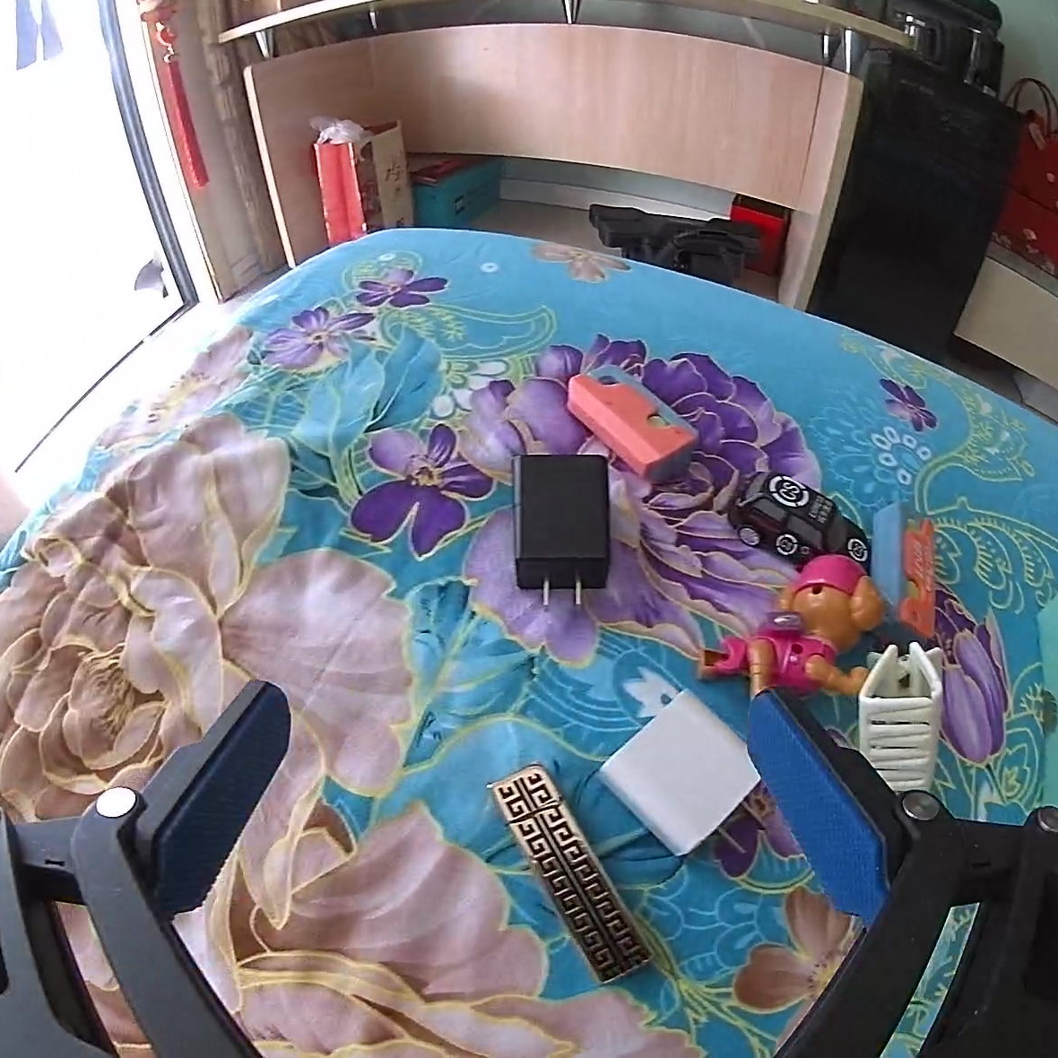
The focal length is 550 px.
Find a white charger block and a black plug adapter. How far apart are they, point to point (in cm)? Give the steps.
White charger block: pixel (680, 778), depth ≈ 15.5 cm
Black plug adapter: pixel (561, 521), depth ≈ 21.7 cm
Offset in the image plane ≈ 8.8 cm
Depth offset = 21.7 − 15.5 = 6.2 cm
Distance = √(offset in the image plane² + depth offset²) = √(8.8² + 6.2²) = 10.8 cm
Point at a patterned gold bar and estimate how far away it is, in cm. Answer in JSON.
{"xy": [575, 871], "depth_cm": 14.8}
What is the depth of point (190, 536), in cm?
23.4
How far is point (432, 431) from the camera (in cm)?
27.5
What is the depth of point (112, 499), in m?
0.238
